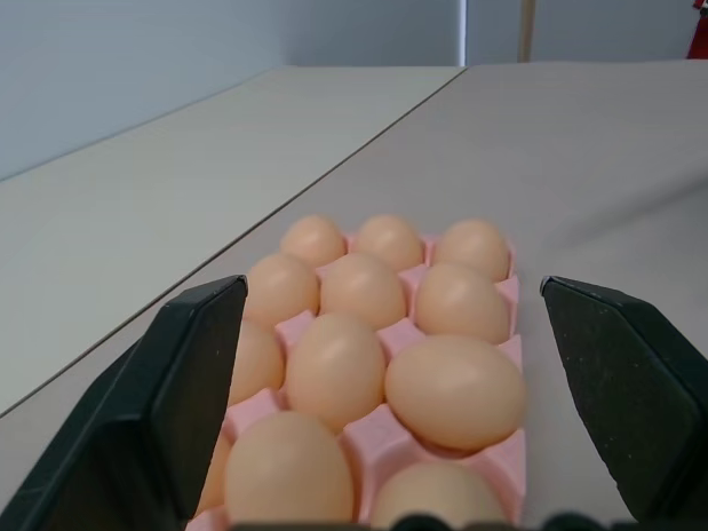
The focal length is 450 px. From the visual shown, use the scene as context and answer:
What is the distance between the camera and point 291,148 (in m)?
0.481

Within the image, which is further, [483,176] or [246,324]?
[483,176]

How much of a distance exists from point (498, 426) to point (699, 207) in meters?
0.249

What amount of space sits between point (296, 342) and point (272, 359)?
1.1cm

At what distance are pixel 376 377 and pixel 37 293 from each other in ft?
0.848

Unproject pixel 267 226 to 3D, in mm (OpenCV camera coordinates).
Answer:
(-65, -29, 337)

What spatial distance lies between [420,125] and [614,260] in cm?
29.4

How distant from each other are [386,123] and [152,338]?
481 mm

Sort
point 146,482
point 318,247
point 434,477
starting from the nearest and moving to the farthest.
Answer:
point 146,482 < point 434,477 < point 318,247

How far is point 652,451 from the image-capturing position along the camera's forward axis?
67 millimetres

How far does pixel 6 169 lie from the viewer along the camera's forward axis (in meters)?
0.506

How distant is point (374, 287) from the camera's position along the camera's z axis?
0.194 meters

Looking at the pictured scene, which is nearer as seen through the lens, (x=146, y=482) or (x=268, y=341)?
(x=146, y=482)

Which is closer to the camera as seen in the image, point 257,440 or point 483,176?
point 257,440

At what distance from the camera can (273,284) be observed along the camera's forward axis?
0.204 metres

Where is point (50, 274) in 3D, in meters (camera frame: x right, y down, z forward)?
(-0.215, 0.006, 0.315)

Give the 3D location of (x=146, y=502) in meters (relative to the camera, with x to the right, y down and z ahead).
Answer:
(-0.030, 0.034, 0.063)

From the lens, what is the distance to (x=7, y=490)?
0.177 meters

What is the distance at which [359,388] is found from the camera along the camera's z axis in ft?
0.504

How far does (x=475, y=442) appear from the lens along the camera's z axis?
140 millimetres

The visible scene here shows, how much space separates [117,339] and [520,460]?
21.4 cm

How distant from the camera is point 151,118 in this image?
0.648m

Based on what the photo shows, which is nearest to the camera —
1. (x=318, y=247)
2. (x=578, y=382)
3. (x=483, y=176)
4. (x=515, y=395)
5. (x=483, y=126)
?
(x=578, y=382)
